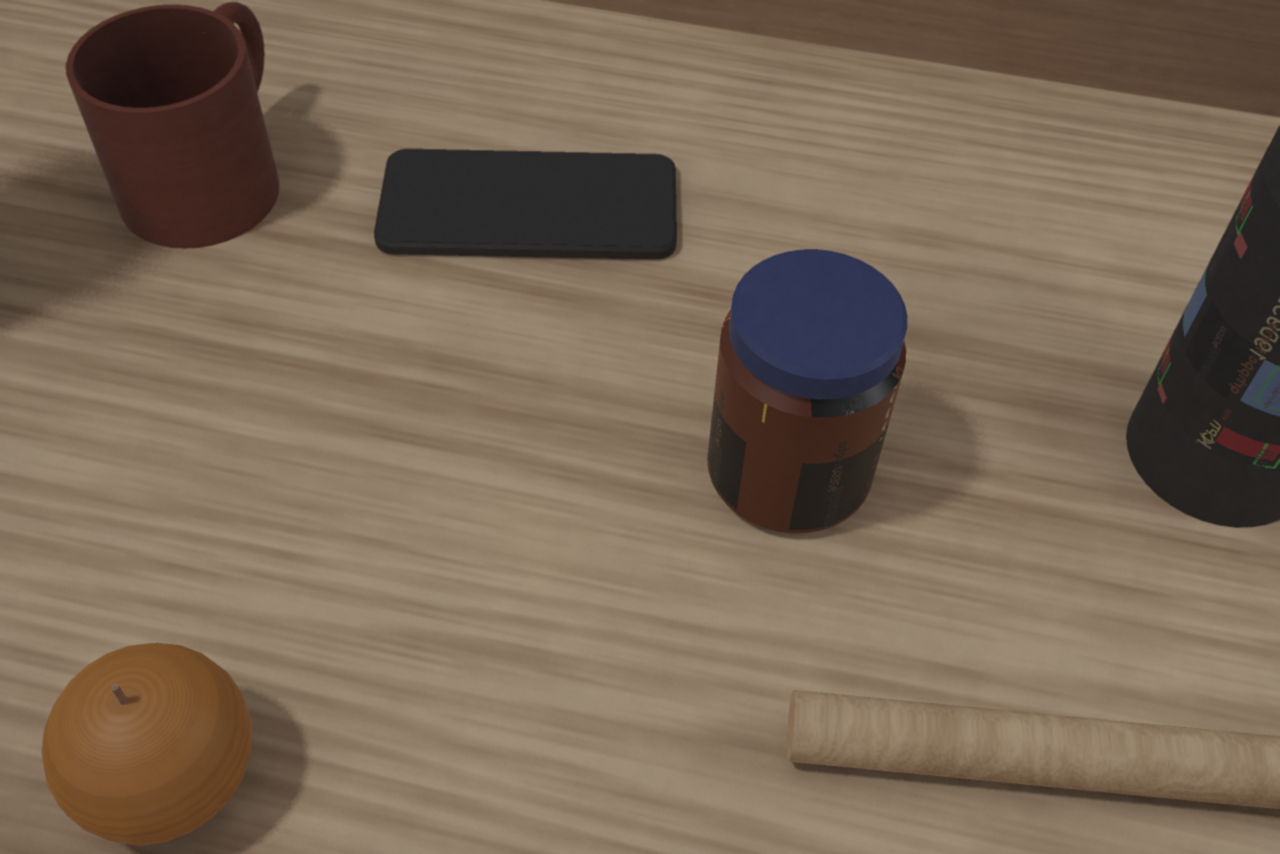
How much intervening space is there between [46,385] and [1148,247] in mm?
514

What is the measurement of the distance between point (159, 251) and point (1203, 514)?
480 millimetres

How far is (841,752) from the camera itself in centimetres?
46.1

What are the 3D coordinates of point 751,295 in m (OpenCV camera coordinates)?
(0.040, -0.048, 0.481)

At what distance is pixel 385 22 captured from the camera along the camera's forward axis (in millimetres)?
741

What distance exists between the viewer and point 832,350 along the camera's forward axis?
0.466m

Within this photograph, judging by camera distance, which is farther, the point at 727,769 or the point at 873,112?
the point at 873,112

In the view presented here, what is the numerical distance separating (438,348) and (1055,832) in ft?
1.057

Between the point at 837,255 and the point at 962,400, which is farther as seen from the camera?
the point at 962,400

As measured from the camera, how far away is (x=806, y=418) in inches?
18.65

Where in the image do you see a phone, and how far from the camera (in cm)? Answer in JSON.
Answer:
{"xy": [527, 204], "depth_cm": 64.2}

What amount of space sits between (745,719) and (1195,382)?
21.5 centimetres

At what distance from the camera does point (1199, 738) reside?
0.461m

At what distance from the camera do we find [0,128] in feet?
2.227

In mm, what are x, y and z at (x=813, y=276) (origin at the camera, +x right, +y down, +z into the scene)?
(64, -55, 487)

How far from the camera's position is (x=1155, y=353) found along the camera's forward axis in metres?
0.603

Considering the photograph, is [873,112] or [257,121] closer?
[257,121]

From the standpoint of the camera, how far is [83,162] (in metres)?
0.665

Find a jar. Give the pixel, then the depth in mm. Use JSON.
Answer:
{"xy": [805, 389], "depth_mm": 465}
